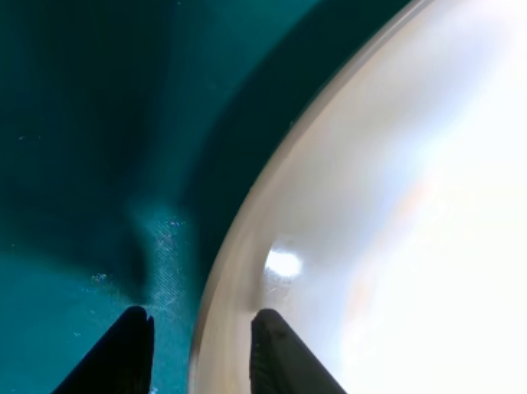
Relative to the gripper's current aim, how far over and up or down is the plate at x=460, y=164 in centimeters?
Right 5.1 centimeters, up 3.2 centimeters

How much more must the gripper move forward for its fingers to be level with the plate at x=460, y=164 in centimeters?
1.2 centimeters

